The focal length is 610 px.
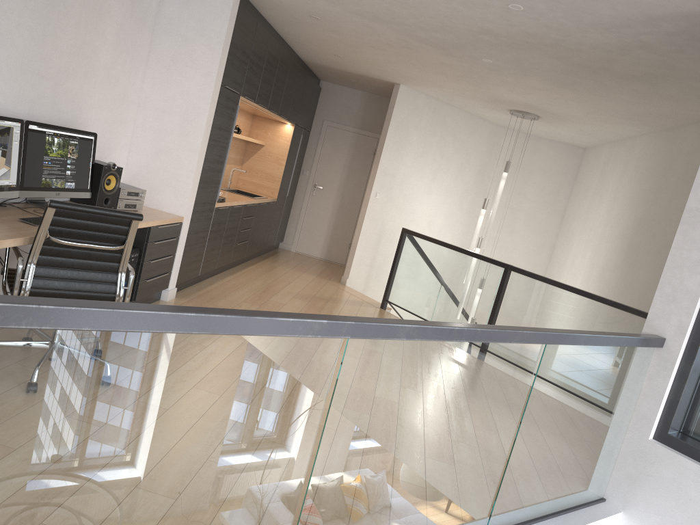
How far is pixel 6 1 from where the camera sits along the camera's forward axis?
3.30 m

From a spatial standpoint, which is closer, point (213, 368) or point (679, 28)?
point (213, 368)

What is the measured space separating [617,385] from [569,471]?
1.50 feet

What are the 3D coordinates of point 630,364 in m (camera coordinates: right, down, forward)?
(1.32, 0.48, 2.86)

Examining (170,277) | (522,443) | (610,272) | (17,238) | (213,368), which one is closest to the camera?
(213,368)

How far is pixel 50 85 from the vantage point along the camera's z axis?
3.87 m

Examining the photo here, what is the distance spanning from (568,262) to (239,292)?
4.62 m

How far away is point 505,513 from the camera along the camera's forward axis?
252cm

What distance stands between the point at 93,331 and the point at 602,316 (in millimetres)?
4815

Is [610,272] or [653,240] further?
[610,272]

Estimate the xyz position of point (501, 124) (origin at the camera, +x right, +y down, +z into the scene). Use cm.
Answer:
(221, -202, 887)

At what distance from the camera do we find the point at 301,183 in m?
9.61

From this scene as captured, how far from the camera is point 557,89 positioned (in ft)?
18.4

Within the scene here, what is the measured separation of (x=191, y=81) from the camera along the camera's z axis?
499 centimetres

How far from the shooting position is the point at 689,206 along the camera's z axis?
2.96 m

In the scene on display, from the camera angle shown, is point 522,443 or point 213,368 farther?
point 522,443

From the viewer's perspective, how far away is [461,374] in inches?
81.3

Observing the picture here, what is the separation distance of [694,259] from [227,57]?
387cm

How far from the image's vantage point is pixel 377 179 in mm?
7910

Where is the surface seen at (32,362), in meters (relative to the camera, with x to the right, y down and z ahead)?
(-0.62, 0.20, 1.19)

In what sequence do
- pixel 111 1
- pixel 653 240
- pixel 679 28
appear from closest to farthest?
pixel 679 28 → pixel 111 1 → pixel 653 240

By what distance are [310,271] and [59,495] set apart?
23.6ft

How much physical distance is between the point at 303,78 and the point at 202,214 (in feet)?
10.7
